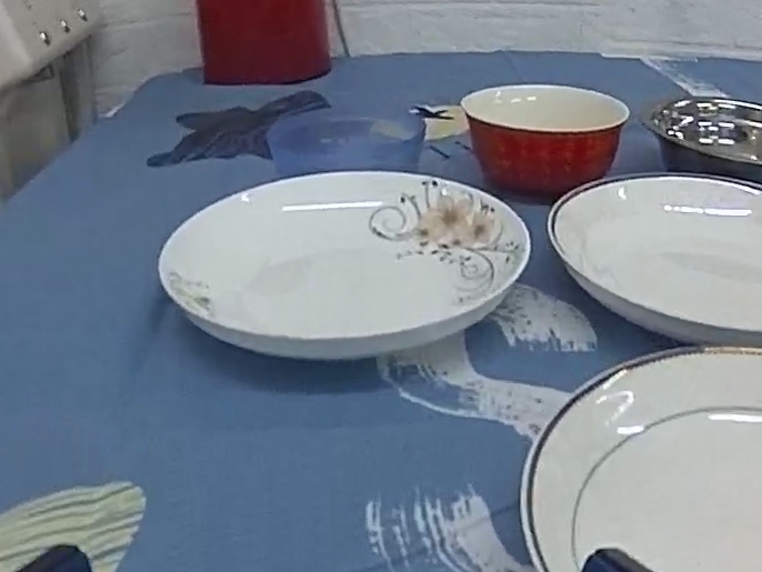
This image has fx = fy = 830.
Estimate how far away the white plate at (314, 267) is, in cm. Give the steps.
True span ≈ 17.6 cm
Edges: (159, 266), (524, 266)
Apparent span = 524 − 159 = 365 px
Depth = focal length × true span ÷ apparent span = 830 × 17.6 ÷ 365 = 40.0 cm
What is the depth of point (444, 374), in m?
0.35
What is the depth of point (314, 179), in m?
0.47
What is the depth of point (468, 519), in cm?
28.0
